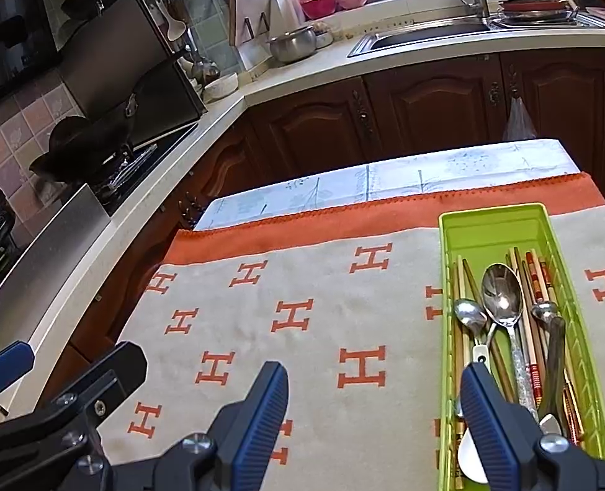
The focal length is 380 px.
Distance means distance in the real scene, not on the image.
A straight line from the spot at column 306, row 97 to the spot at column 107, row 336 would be 29.5 in long.
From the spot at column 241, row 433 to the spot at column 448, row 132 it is 39.0 in.
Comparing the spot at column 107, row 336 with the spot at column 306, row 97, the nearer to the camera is the spot at column 107, row 336.
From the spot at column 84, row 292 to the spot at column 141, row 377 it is 18.0 in.
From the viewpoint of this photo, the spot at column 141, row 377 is 5.3 in away.
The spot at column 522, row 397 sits 9.0 in from the camera.
